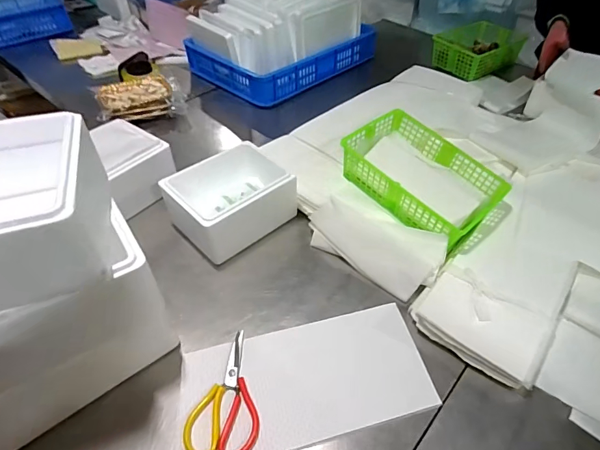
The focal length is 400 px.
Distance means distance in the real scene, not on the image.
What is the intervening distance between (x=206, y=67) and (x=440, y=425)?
1216 millimetres

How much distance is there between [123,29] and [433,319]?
5.409 ft

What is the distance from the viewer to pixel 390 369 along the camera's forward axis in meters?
0.674

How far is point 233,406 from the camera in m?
0.634

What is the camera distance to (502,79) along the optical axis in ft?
4.558

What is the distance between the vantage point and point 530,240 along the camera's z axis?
2.631ft

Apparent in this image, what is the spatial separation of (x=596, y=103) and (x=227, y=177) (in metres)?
0.931

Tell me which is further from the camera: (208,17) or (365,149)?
(208,17)

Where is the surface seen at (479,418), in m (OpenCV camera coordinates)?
(0.286, 0.308, 0.607)

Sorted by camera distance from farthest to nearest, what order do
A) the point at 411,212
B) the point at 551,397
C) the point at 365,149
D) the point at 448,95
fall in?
the point at 448,95, the point at 365,149, the point at 411,212, the point at 551,397

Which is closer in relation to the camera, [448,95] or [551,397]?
[551,397]

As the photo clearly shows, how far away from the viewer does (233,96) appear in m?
1.342

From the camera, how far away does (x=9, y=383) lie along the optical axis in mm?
569

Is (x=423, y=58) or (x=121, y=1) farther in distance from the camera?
(x=423, y=58)

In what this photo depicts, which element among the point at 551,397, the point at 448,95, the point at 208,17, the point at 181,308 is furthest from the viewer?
the point at 208,17

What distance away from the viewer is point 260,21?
1.208 m

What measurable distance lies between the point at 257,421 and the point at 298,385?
0.088m

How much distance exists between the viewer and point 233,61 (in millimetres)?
1233

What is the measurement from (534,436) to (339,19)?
3.988 feet

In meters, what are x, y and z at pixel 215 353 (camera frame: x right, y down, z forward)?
(-0.142, 0.220, 0.701)

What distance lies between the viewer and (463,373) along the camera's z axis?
653mm

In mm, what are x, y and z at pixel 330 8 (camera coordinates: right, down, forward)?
(96, -656, 1223)

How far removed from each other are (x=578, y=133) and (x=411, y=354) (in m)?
0.756
